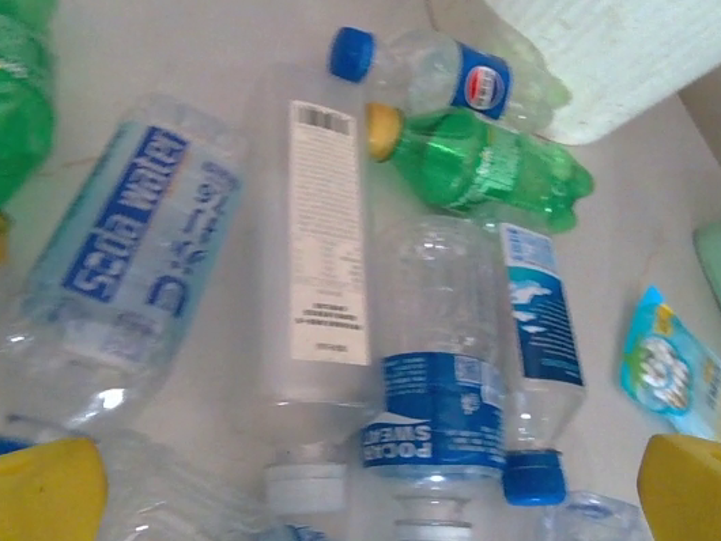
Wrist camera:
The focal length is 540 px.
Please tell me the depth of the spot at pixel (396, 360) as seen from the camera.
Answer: 23 cm
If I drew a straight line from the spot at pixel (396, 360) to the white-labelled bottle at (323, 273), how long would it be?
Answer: 5 cm
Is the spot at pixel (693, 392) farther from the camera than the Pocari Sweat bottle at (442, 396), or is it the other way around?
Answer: The spot at pixel (693, 392)
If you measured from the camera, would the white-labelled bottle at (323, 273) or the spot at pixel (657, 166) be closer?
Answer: The white-labelled bottle at (323, 273)
